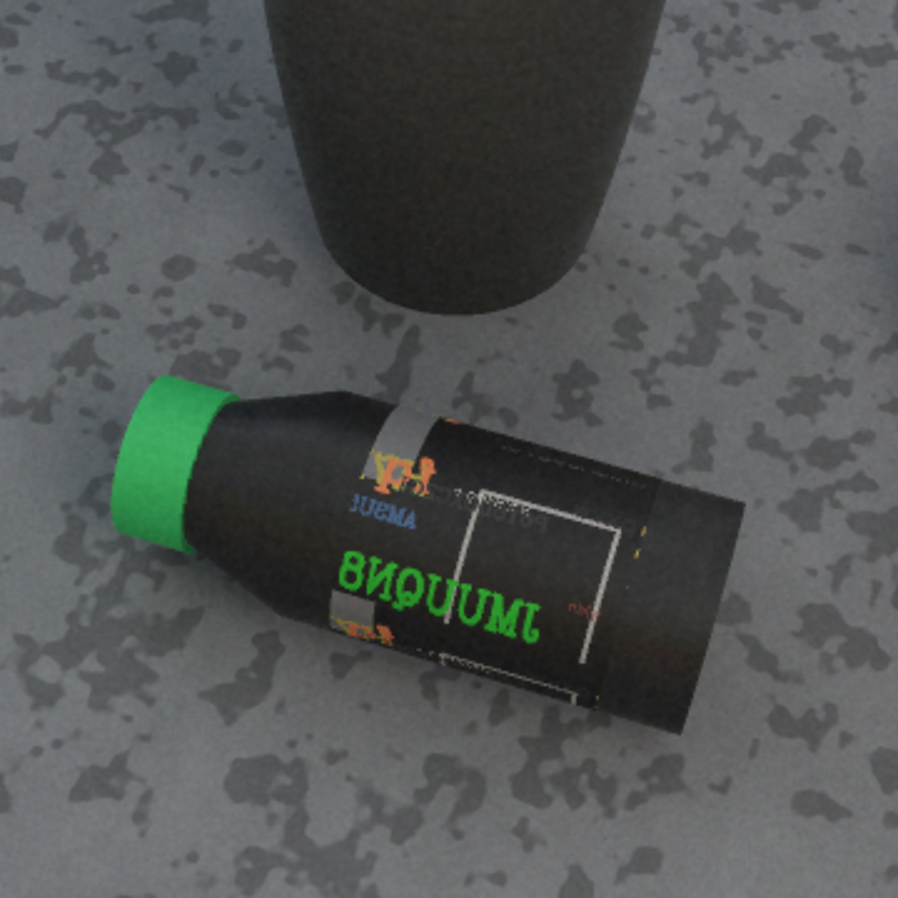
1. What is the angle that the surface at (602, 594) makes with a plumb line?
About 59°.
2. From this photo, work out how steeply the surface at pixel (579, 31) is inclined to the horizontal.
About 88°.
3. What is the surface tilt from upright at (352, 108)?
About 4°.
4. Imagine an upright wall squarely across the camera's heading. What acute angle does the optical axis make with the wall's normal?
About 58°.
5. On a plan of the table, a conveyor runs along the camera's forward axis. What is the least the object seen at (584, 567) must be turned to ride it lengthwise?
About 74°.
